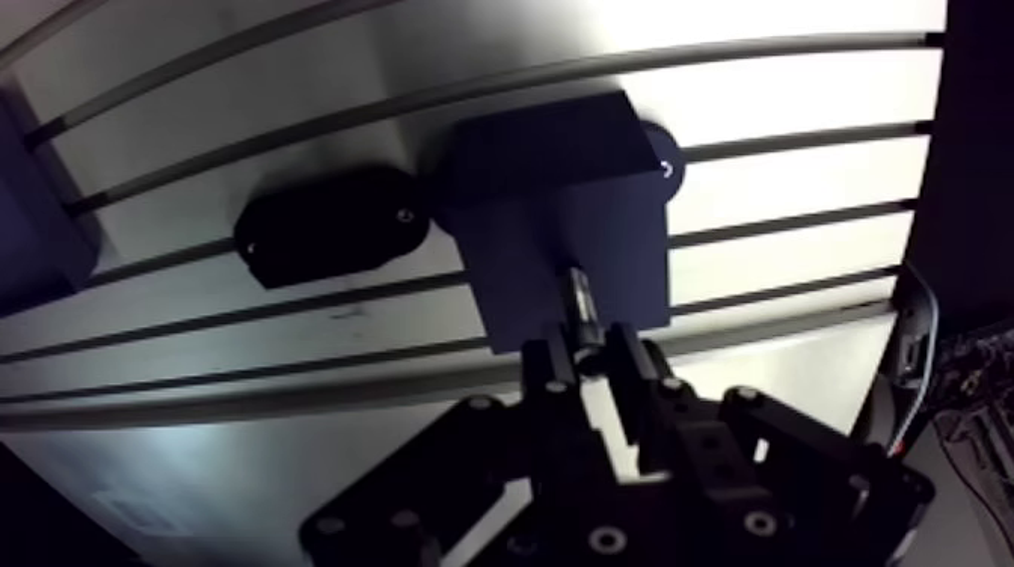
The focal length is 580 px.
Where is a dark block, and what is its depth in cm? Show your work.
Position in the image: (551, 196)
Endpoints: (456, 241), (667, 204)
Size in the image = √((667 − 456)² + (241 − 204)²) = 214 px
Physical size ≈ 7.4 cm
Distance = focal length × physical size ÷ size in the image = 580 × 7.4 ÷ 214 = 20.1 cm
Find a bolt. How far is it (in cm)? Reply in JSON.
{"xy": [578, 299], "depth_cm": 19.1}
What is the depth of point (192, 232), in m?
0.285
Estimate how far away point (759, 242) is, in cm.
28.6
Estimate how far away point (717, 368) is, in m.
0.339
